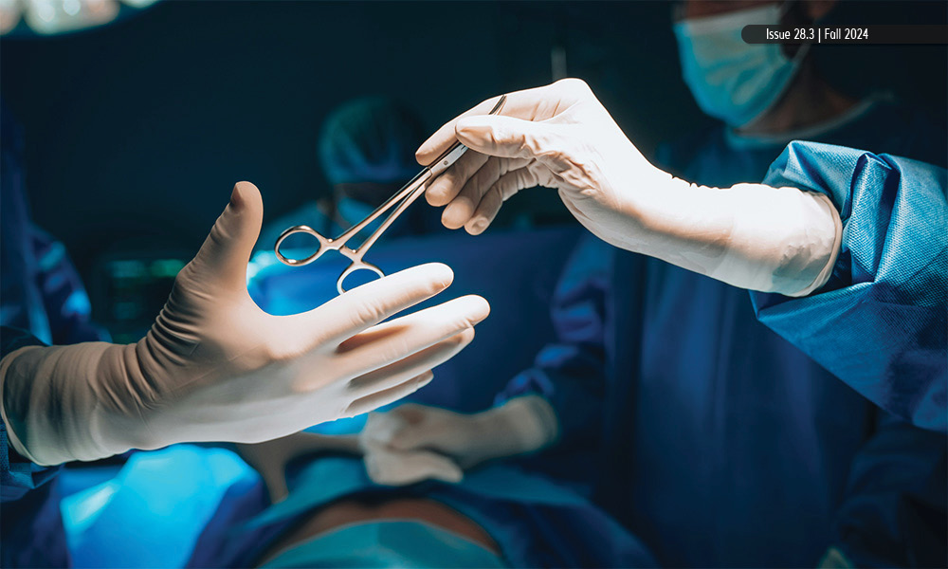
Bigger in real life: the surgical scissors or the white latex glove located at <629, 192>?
the white latex glove
